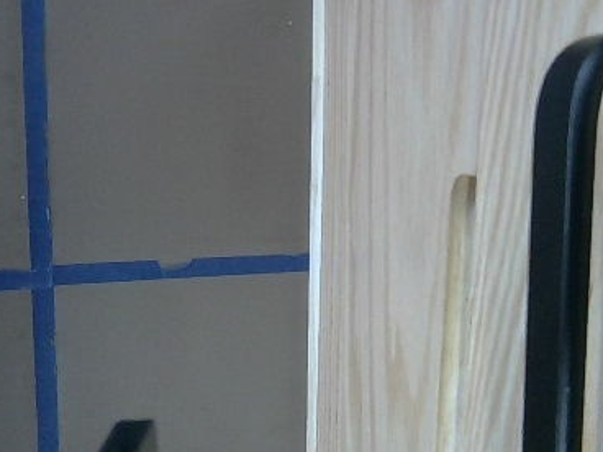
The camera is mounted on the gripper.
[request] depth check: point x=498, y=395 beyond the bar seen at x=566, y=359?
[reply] Yep
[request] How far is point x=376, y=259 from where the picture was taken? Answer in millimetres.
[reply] Around 321 millimetres
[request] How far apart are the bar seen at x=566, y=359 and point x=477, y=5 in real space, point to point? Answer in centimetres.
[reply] Around 13.2 centimetres
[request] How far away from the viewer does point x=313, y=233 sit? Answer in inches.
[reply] Around 15.6 inches
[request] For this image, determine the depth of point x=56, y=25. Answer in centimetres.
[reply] Around 34.8 centimetres
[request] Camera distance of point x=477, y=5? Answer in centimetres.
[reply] Around 24.2 centimetres
